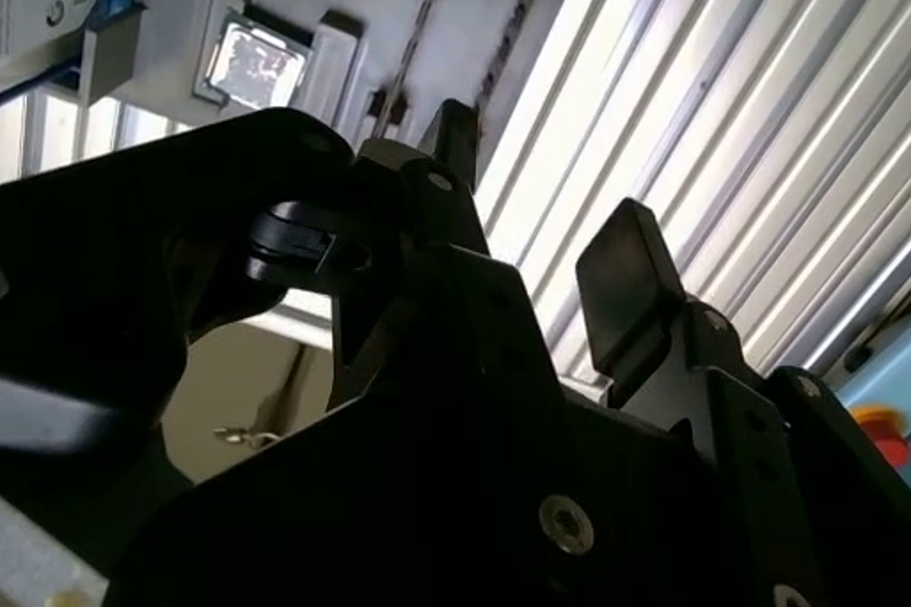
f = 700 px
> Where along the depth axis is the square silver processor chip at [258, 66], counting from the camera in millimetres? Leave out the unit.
291
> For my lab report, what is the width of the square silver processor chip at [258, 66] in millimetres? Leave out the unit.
35
